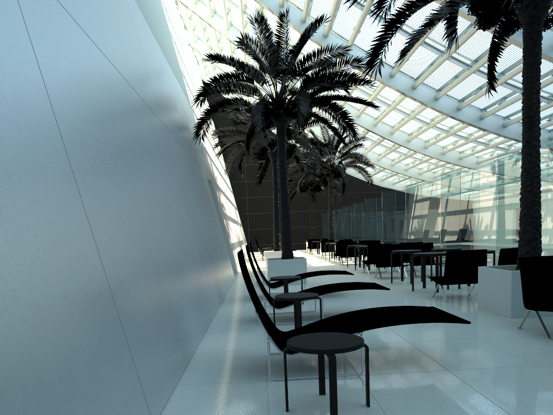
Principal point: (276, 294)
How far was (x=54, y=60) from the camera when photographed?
329 centimetres

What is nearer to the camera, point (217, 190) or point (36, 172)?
point (36, 172)

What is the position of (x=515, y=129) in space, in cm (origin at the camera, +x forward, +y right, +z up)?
(1813, 920, 638)

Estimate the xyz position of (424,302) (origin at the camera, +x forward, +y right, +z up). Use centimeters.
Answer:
(821, 259, -12)

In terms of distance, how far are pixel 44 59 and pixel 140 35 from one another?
583 centimetres

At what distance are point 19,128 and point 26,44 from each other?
0.80 meters

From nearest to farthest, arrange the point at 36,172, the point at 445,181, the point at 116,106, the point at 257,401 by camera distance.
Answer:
1. the point at 36,172
2. the point at 257,401
3. the point at 116,106
4. the point at 445,181

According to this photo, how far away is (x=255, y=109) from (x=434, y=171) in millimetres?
22265

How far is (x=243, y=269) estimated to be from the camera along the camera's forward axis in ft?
14.0

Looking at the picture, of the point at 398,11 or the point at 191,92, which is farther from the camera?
the point at 191,92

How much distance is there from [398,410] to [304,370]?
124cm

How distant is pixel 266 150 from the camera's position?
1732 cm

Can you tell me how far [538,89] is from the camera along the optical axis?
664 centimetres

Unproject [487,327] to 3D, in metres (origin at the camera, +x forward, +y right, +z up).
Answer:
(5.96, 2.67, -0.41)

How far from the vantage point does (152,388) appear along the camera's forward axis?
136 inches

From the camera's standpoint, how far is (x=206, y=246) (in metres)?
9.21

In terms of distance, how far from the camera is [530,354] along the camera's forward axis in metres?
4.65

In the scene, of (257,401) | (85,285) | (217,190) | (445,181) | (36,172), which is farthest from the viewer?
(217,190)

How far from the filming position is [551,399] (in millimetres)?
3448

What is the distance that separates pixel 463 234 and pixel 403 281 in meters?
1.97

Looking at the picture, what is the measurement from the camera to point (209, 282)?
8282 mm

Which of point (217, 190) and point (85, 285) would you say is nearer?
point (85, 285)

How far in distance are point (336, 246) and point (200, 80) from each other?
733 inches
